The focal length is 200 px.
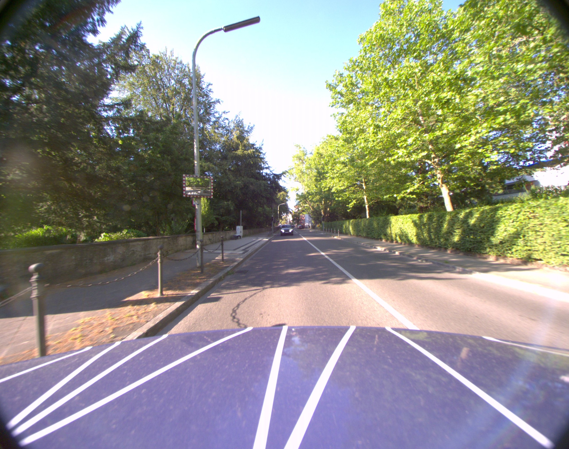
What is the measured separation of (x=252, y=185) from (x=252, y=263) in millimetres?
17728

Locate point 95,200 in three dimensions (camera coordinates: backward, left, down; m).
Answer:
(-6.75, 6.42, -0.89)

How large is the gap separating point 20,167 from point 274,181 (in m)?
31.0

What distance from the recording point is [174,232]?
16.7 meters

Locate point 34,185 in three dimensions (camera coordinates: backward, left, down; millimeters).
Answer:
(-5555, 6973, -1139)

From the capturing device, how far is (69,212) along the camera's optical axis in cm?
656

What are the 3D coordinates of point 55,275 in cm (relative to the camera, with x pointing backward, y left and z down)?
(-482, 554, 117)

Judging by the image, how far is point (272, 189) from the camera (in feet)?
125

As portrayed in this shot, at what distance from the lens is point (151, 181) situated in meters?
9.62

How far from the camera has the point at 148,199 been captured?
906cm

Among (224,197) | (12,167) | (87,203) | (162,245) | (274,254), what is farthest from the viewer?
(224,197)

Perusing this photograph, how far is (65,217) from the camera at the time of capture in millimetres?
6398

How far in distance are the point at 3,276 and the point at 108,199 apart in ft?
17.8

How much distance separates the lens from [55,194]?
5.77 meters

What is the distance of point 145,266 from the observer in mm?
7613

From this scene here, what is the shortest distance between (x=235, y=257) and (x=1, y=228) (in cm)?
697

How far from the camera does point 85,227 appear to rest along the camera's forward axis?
6.81m

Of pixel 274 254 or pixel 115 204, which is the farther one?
pixel 274 254

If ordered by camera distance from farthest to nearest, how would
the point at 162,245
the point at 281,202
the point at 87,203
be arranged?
1. the point at 281,202
2. the point at 162,245
3. the point at 87,203

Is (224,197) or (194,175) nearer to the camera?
(194,175)

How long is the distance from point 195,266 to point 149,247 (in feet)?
9.14

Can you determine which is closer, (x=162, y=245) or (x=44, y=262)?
(x=44, y=262)

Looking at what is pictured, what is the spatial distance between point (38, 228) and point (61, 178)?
165cm
